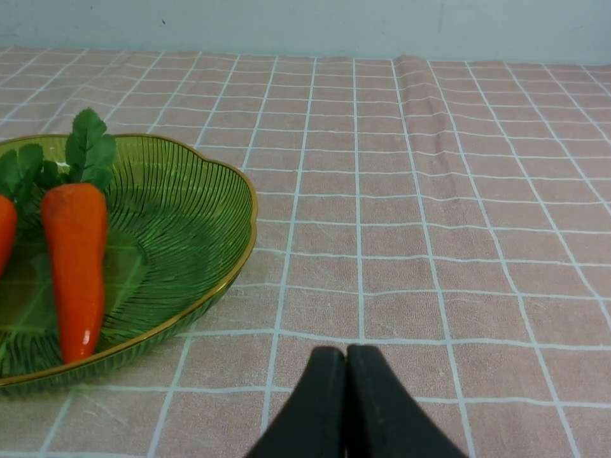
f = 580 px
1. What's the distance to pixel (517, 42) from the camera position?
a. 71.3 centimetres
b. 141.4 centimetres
a
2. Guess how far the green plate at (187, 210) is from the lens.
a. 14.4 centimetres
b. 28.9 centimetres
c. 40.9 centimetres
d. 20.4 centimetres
c
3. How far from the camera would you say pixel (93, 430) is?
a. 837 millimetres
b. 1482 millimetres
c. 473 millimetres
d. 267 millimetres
d
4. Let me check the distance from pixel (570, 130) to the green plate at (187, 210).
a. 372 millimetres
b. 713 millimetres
a
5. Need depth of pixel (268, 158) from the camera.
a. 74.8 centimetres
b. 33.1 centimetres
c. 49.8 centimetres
c
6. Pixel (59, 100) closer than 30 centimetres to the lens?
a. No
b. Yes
a
